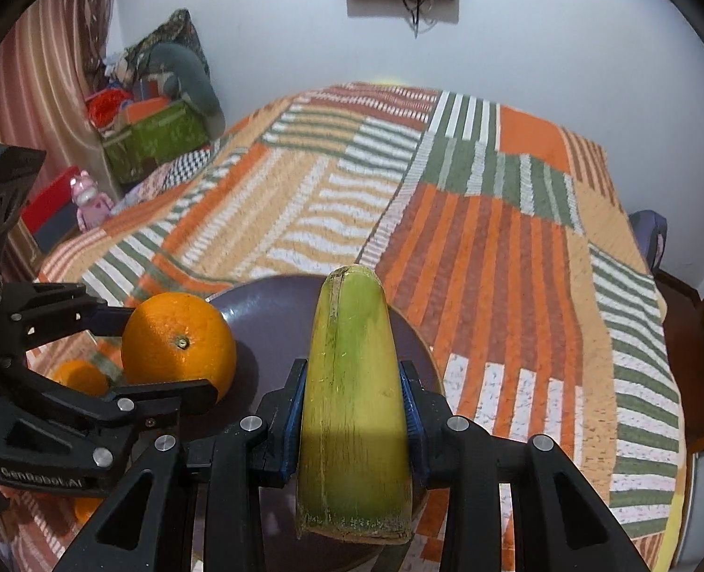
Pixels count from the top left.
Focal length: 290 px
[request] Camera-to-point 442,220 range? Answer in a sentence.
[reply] I'd estimate 252 millimetres.
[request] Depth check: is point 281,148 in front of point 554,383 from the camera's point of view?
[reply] no
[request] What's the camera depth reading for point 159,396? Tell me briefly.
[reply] Roughly 93 millimetres from the viewpoint.
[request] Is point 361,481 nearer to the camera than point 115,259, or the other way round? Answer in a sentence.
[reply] Point 361,481 is in front.
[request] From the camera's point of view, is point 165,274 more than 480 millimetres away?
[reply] no
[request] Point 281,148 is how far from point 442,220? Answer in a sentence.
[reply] It comes to 220 millimetres.
